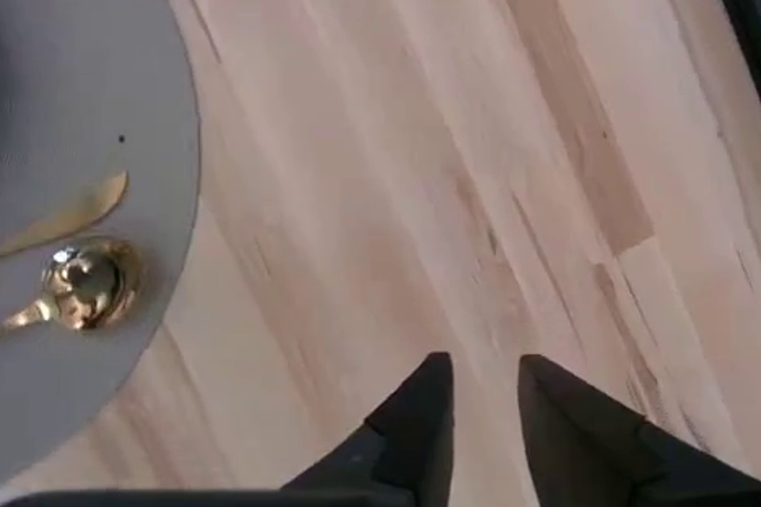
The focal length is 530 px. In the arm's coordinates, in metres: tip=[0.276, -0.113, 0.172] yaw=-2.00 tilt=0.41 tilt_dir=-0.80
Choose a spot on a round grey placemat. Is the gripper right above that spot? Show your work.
Round grey placemat: pixel (70, 109)
Where the gripper would land: (408, 330)
Error right in the image ≈ -0.169 m
Error up in the image ≈ 0.109 m
Image right, in the arm's axes = (cos(yaw), sin(yaw)) = (cos(-2.00), sin(-2.00)) = (-0.416, -0.909)
Image up, in the arm's axes = (-sin(yaw), cos(yaw)) = (0.909, -0.416)
Move = error right × image right + error up × image up = -0.169 × (-0.416, -0.909) + 0.109 × (0.909, -0.416) = (0.169, 0.108) m
New position = tip + move = (0.276, -0.113) + (0.169, 0.108) = (0.445, -0.005) m
Distance to move = √(0.169² + 0.108²) = 0.201 m
Lined up (within 0.02 m)? 0.201 ≥ 0.02, so no
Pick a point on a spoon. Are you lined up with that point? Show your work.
Spoon: pixel (95, 270)
Where the gripper would land: (408, 330)
Error right in the image ≈ -0.145 m
Error up in the image ≈ 0.028 m
Image right, in the arm's axes = (cos(yaw), sin(yaw)) = (cos(-2.00), sin(-2.00)) = (-0.416, -0.909)
Image up, in the arm's axes = (-sin(yaw), cos(yaw)) = (0.909, -0.416)
Move = error right × image right + error up × image up = -0.145 × (-0.416, -0.909) + 0.028 × (0.909, -0.416) = (0.086, 0.120) m
New position = tip + move = (0.276, -0.113) + (0.086, 0.120) = (0.362, 0.007) m
Distance to move = √(0.086² + 0.120²) = 0.148 m
Lined up (within 0.02 m)? 0.148 ≥ 0.02, so no
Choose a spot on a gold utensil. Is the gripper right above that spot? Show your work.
Gold utensil: pixel (95, 205)
Where the gripper would land: (408, 330)
Error right in the image ≈ -0.158 m
Error up in the image ≈ 0.062 m
Image right, in the arm's axes = (cos(yaw), sin(yaw)) = (cos(-2.00), sin(-2.00)) = (-0.416, -0.909)
Image up, in the arm's axes = (-sin(yaw), cos(yaw)) = (0.909, -0.416)
Move = error right × image right + error up × image up = -0.158 × (-0.416, -0.909) + 0.062 × (0.909, -0.416) = (0.122, 0.118) m
New position = tip + move = (0.276, -0.113) + (0.122, 0.118) = (0.398, 0.005) m
Distance to move = √(0.122² + 0.118²) = 0.170 m
Lined up (within 0.02 m)? 0.170 ≥ 0.02, so no
